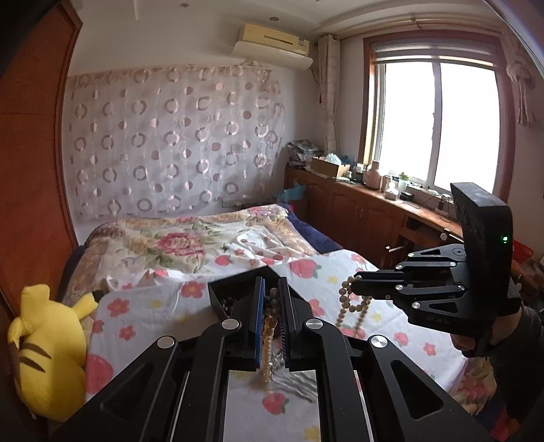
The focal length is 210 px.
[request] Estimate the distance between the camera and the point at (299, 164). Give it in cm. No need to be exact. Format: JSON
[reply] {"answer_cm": 220}
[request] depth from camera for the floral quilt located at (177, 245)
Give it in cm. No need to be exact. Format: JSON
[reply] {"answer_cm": 104}
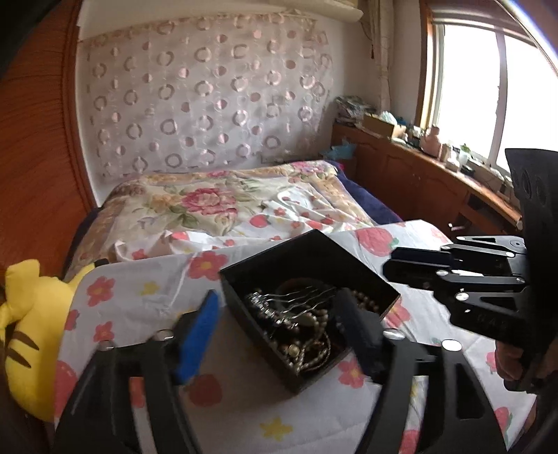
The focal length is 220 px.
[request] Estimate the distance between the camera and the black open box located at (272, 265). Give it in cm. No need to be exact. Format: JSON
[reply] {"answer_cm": 23}
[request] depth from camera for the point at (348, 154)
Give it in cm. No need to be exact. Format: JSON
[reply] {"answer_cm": 170}
